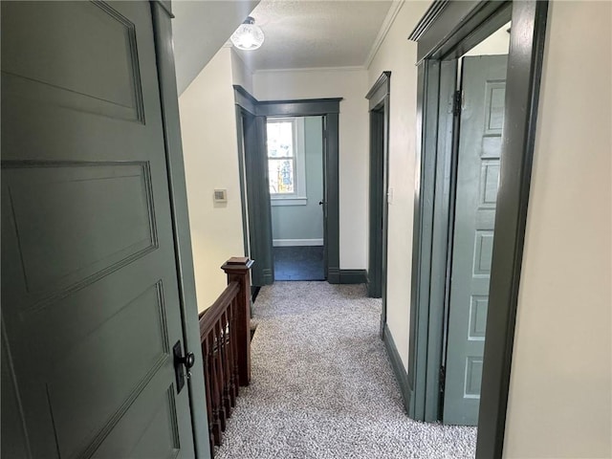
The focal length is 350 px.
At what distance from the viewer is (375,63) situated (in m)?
3.26

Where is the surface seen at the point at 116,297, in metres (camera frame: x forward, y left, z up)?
(0.75, 0.41, -0.15)

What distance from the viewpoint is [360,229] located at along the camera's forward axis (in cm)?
420

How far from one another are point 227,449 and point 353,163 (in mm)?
3073

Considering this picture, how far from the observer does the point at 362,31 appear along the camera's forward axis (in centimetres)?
276

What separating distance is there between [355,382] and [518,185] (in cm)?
191

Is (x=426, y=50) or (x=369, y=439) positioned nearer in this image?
(x=426, y=50)

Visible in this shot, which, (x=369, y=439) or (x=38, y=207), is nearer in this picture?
(x=38, y=207)

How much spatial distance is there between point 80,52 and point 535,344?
1.20 metres

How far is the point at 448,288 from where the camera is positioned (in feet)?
6.03

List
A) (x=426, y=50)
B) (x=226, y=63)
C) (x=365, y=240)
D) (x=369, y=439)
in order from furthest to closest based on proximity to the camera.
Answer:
(x=365, y=240)
(x=226, y=63)
(x=369, y=439)
(x=426, y=50)

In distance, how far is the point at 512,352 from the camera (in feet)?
3.21

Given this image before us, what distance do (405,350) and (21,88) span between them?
2251 millimetres

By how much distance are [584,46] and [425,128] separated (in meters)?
1.02

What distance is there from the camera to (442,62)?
1625 mm

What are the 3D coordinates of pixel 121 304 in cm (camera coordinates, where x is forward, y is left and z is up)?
(77, 41, -17)

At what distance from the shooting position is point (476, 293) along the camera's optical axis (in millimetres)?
1812

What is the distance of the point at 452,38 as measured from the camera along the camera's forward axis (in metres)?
1.38

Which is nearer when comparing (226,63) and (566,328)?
(566,328)

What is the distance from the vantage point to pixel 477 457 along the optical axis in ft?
3.88

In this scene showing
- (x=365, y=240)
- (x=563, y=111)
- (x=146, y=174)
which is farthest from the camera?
(x=365, y=240)

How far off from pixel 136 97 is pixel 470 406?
2.17 m

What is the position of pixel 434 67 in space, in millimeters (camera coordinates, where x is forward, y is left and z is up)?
(1638, -607, 764)
